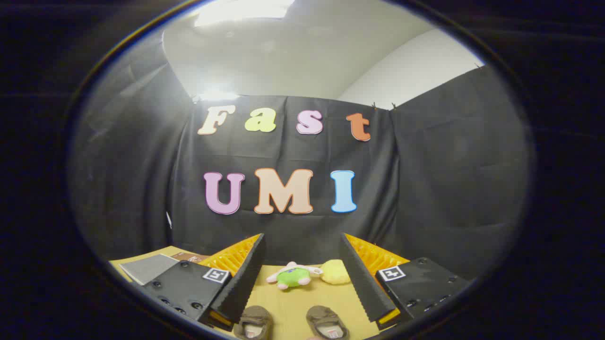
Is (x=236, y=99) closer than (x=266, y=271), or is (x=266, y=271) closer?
(x=266, y=271)

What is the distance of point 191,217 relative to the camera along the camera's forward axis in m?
0.827

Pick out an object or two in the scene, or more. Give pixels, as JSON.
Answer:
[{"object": "tan table", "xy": [302, 302]}]

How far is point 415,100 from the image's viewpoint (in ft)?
2.752

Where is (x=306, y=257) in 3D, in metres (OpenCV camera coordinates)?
(0.001, 0.600, 0.867)

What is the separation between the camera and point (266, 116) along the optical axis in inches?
42.41

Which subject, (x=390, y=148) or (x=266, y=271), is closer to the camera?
(x=266, y=271)

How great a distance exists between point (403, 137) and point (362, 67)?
136.9cm

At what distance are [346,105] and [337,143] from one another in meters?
0.471

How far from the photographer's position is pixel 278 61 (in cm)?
136.0

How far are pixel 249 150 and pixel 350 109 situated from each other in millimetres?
910

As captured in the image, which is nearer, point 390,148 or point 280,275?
point 280,275

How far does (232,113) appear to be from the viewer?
1.054 meters

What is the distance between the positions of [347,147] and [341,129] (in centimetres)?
17.6

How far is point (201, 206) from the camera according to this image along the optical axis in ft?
2.828

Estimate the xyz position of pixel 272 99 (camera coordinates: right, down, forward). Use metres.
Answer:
(-0.280, -0.736, 1.130)

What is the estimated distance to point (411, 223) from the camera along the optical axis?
2.802ft

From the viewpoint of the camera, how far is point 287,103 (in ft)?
3.716
